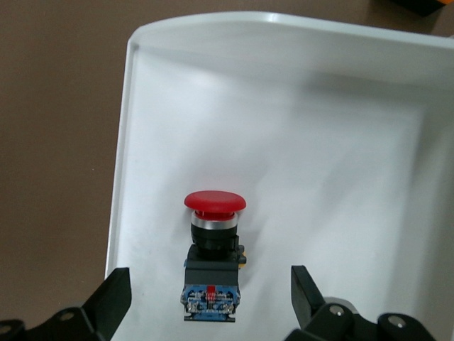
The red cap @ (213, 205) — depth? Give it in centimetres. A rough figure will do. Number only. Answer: 16
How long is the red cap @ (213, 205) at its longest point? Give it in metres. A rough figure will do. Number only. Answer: 0.04
